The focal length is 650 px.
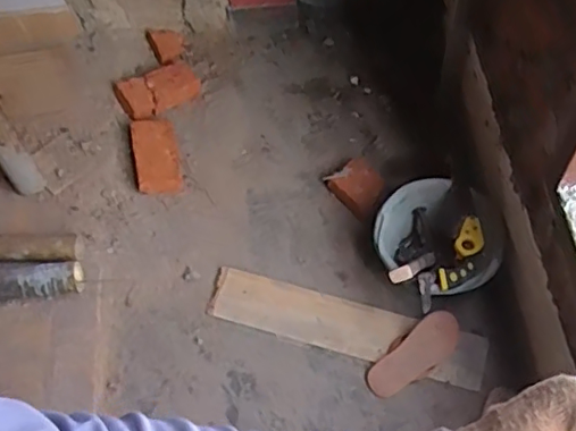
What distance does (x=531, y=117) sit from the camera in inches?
50.48

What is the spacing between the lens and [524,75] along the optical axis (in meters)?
1.32

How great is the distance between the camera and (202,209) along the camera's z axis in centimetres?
161.9

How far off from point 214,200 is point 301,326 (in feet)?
1.38

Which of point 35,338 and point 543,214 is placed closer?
point 543,214

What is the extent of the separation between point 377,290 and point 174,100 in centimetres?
75.8

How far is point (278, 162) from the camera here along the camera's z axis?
66.52 inches

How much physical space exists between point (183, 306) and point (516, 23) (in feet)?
3.11

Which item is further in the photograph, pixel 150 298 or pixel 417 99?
pixel 417 99

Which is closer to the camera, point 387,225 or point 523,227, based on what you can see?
point 523,227

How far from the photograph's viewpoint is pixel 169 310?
58.48 inches

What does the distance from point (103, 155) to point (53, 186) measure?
0.15m

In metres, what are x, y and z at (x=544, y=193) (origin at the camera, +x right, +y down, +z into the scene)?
(0.469, -0.041, 1.175)

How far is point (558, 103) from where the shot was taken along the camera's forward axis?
1118 mm

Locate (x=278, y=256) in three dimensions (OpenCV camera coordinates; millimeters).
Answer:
(-21, 99, 1554)

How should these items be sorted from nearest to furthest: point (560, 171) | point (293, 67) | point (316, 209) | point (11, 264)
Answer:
point (560, 171), point (11, 264), point (316, 209), point (293, 67)

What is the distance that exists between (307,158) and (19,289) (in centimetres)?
75.3

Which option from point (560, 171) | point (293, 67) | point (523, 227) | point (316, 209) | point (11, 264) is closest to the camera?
point (560, 171)

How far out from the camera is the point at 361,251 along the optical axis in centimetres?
153.8

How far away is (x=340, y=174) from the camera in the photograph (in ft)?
5.20

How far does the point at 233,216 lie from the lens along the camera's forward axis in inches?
63.59

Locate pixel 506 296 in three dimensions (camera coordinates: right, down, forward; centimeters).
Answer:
(43.6, 16.2, 128.3)

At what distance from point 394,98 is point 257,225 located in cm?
48.3
